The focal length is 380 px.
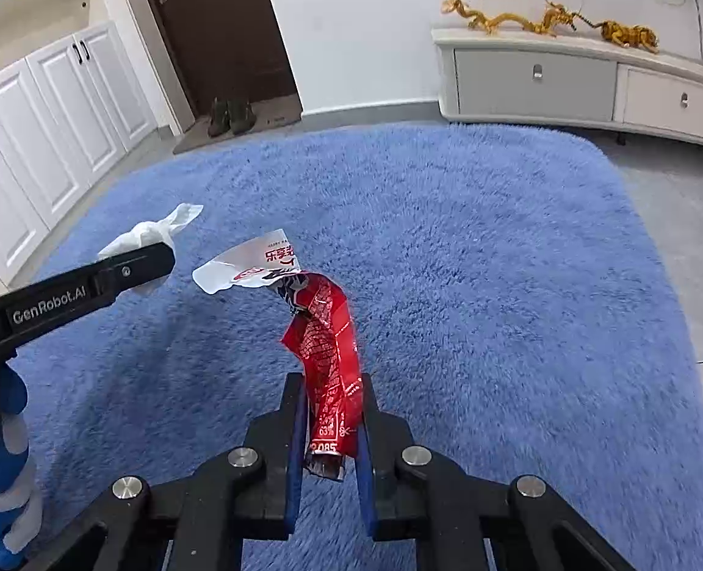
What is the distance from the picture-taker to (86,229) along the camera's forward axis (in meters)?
0.373

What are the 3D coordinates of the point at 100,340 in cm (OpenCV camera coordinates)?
(-18.4, 4.1, 23.1)

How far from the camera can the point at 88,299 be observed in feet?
0.373

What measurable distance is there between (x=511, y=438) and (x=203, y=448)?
0.144 m

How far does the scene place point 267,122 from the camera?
5.985 ft

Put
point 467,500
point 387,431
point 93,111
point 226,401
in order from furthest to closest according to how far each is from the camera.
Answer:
point 93,111
point 226,401
point 387,431
point 467,500

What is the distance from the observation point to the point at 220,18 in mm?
1725

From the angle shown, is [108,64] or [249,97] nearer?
[108,64]

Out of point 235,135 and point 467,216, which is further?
point 235,135

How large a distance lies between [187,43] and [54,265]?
2.259m

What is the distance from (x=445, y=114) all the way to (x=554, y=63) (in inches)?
17.25

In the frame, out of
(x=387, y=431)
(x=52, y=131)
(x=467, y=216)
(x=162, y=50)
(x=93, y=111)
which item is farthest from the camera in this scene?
(x=162, y=50)

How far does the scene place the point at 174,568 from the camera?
1.68 inches

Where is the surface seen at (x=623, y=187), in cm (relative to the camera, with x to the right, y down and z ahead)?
(22.2, -7.9, 23.8)

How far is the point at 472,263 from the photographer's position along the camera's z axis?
0.701ft

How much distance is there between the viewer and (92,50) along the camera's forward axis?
4.676 feet

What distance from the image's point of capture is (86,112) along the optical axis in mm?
1490

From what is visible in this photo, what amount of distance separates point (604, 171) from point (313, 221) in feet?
0.810

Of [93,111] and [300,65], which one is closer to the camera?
[300,65]

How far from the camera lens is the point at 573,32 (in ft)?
3.137

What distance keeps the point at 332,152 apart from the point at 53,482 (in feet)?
1.162

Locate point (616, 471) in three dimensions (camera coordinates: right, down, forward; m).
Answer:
(0.115, 0.078, 0.116)

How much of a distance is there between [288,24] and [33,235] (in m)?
1.485
